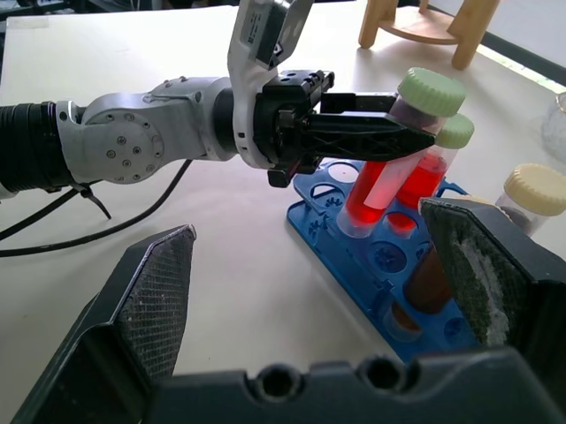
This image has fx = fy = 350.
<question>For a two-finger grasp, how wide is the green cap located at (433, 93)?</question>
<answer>32 millimetres</answer>
